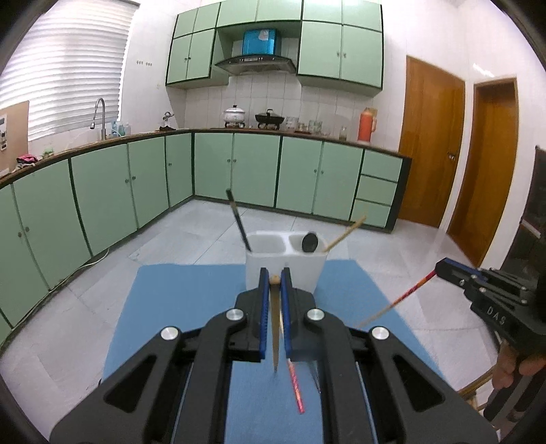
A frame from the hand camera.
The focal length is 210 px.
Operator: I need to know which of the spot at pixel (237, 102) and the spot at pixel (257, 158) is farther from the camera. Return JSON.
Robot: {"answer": "spot at pixel (237, 102)"}
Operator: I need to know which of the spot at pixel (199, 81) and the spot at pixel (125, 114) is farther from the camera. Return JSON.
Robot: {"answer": "spot at pixel (199, 81)"}
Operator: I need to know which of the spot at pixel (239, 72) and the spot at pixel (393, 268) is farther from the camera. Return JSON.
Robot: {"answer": "spot at pixel (239, 72)"}
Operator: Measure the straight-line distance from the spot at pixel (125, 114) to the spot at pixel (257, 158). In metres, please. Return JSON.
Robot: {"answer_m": 1.43}
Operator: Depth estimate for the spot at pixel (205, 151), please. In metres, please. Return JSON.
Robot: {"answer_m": 1.96}
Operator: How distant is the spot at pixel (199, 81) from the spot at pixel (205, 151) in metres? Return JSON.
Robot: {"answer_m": 0.86}
